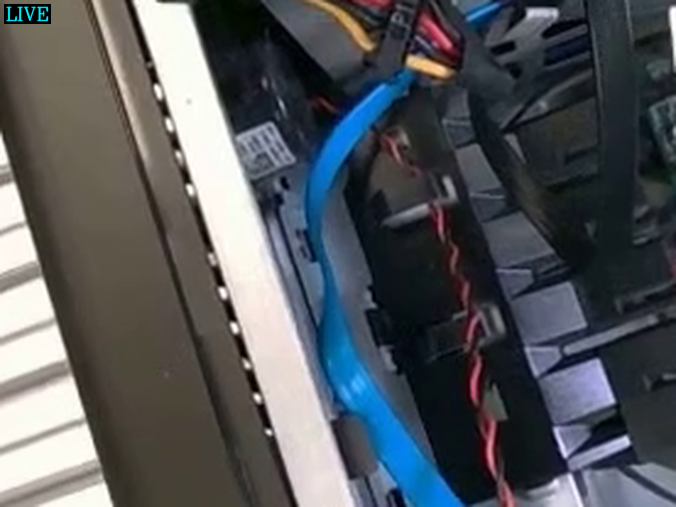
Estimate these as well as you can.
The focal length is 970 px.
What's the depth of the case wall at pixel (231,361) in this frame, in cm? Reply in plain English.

From the viewpoint of this photo, the case wall at pixel (231,361) is 18.1 cm away.

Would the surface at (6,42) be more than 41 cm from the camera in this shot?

no

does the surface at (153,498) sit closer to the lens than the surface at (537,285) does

yes

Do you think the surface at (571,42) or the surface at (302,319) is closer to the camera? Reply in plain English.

Between the surface at (302,319) and the surface at (571,42), the nearer to the camera turns out to be the surface at (302,319).

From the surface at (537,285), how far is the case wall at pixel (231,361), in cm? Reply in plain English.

The distance separating the surface at (537,285) and the case wall at pixel (231,361) is roughly 9.3 cm.

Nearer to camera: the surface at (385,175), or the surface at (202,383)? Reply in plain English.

Between the surface at (385,175) and the surface at (202,383), the one closer to the camera is the surface at (202,383).

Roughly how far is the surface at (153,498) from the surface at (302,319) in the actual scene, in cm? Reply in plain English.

Straight-line distance, the surface at (153,498) to the surface at (302,319): 4.3 cm.

